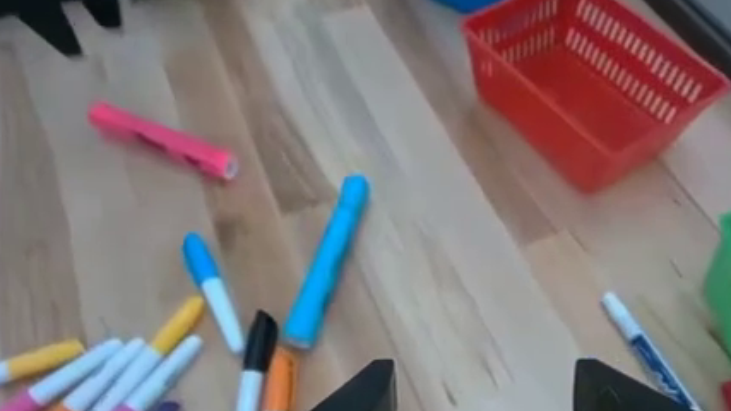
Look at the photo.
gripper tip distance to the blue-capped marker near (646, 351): 0.24m.
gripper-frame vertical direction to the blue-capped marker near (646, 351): Down.
